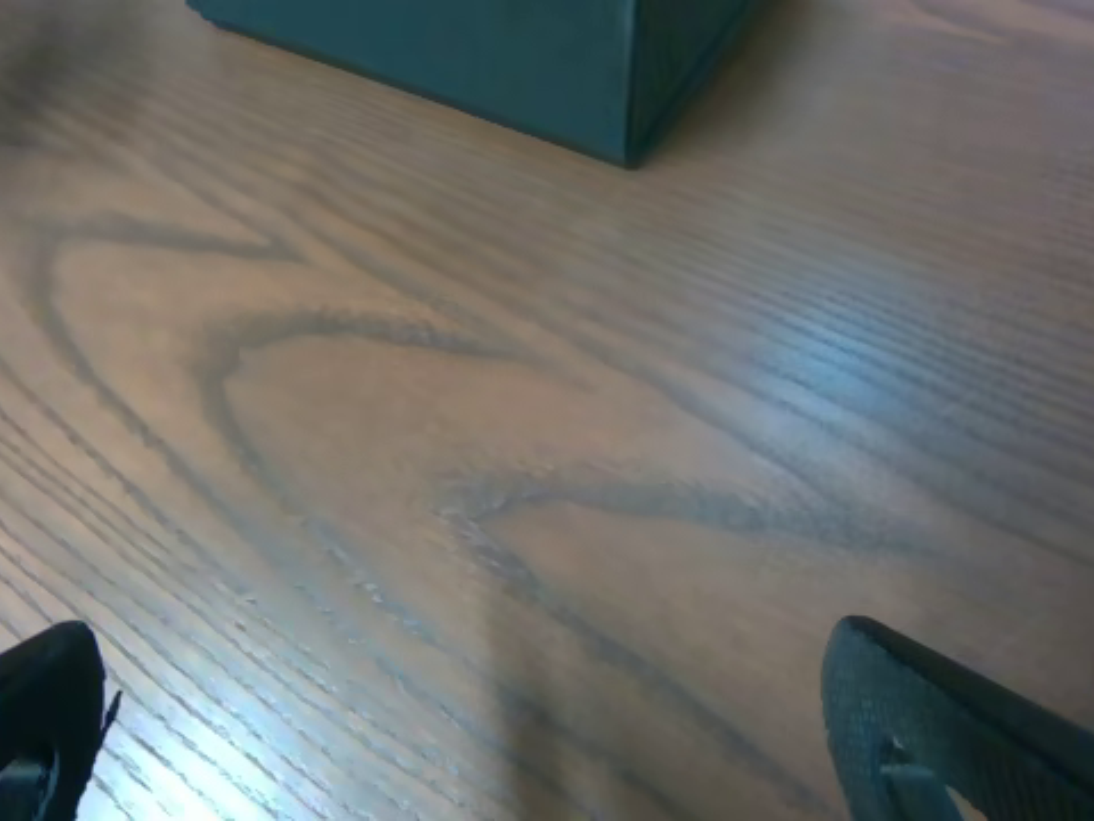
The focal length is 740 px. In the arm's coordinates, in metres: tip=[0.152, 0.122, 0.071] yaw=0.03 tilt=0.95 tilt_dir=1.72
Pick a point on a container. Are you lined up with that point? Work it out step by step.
Container: at (504, 46)
Spot straight below the gripper: (514, 742)
Offset right in the image ≈ 0.009 m
Offset up in the image ≈ 0.189 m
Image right, in the arm's axes = (cos(yaw), sin(yaw)) = (cos(0.03), sin(0.03)) = (1.000, 0.030)
Image up, in the arm's axes = (-sin(yaw), cos(yaw)) = (-0.030, 1.000)
Move = offset right × image right + offset up × image up = 0.009 × (1.000, 0.030) + 0.189 × (-0.030, 1.000) = (0.003, 0.189) m
New position = tip + move = (0.152, 0.122) + (0.003, 0.189) = (0.155, 0.311) m
Distance to move = √(0.003² + 0.189²) = 0.189 m
Lined up (within 0.02 m)? 0.189 ≥ 0.02, so no
